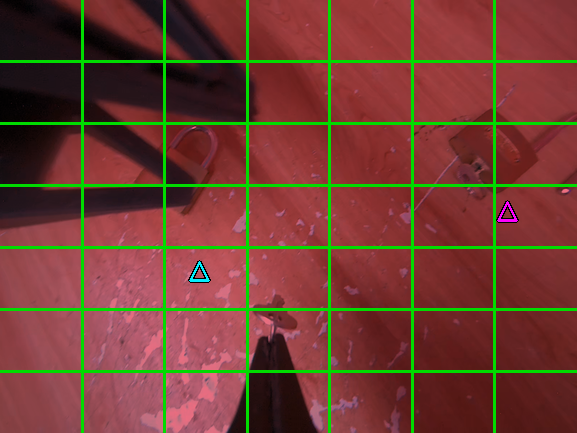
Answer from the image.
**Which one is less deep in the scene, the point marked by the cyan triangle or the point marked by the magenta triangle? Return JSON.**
{"estimate": "point marked by the cyan triangle"}

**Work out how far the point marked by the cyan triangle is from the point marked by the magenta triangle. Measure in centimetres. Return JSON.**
{"estimate_cm": 26.5}

